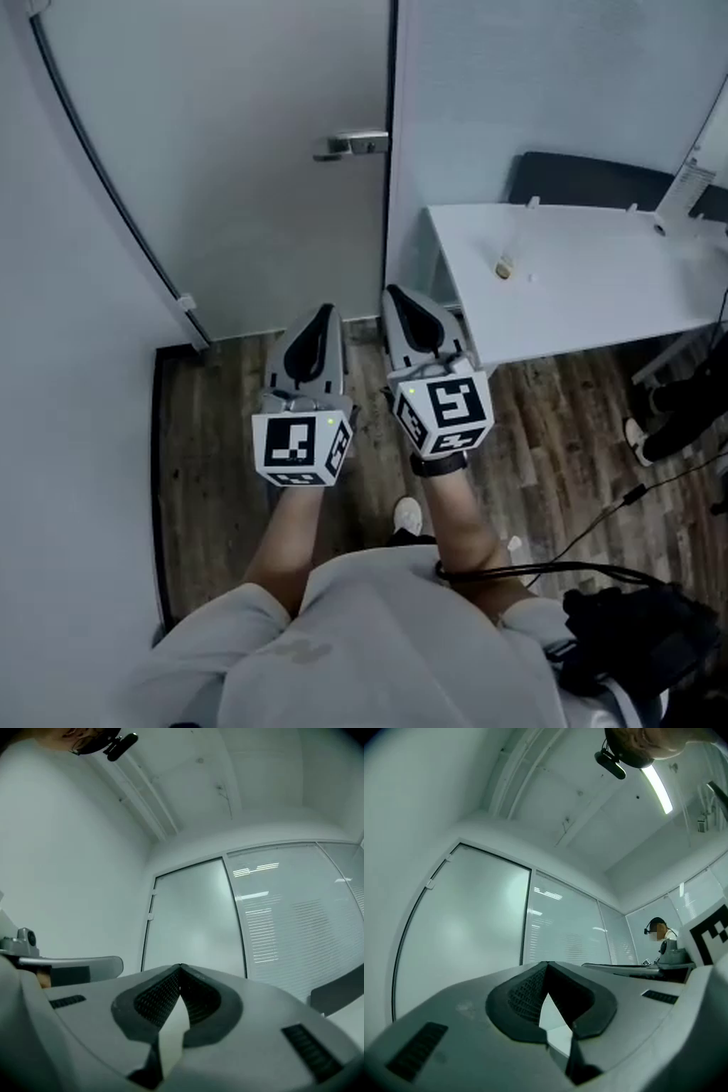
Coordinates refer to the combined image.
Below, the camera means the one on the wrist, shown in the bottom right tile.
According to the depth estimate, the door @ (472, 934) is 67.1 cm from the camera.
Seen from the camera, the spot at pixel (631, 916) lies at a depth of 226.6 cm.
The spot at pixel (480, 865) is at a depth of 92.7 cm.
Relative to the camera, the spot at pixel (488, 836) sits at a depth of 110.6 cm.
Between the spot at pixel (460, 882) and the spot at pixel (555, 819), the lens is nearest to the spot at pixel (460, 882).
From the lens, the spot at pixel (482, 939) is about 69.6 cm away.
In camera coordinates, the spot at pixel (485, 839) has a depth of 106.9 cm.
